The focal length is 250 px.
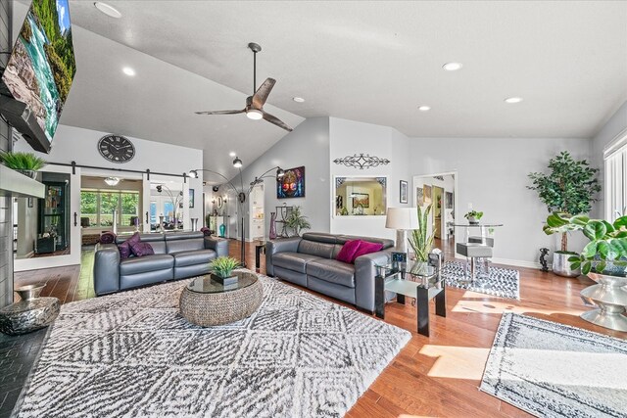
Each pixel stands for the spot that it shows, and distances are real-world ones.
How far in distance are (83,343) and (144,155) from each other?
16.8 feet

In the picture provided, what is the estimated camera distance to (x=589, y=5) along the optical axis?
1.80 metres

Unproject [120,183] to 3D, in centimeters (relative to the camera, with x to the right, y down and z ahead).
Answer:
(-638, -84, 833)

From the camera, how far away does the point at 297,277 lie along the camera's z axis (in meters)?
3.73

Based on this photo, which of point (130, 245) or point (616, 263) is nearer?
point (616, 263)

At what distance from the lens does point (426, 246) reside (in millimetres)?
2895

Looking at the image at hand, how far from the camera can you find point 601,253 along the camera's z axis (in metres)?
2.44

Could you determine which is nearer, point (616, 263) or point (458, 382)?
point (458, 382)

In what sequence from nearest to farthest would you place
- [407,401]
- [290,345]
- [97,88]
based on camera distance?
1. [407,401]
2. [290,345]
3. [97,88]

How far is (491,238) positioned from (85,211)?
11277 millimetres

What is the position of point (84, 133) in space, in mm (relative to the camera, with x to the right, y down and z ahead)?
(-4870, -1606, 5379)

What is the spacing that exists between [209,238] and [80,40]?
3369mm

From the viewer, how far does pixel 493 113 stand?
12.9ft

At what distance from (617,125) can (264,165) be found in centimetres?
705

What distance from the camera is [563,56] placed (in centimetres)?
238

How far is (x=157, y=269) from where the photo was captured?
150 inches

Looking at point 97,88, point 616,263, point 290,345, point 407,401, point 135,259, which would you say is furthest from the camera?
point 97,88

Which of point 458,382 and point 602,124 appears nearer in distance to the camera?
point 458,382

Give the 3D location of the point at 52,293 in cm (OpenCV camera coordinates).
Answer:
(-363, 117, 351)

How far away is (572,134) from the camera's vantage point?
4543 mm

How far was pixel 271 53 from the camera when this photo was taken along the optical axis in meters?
3.12

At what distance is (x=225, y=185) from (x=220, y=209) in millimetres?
1123

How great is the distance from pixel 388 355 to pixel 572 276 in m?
4.26
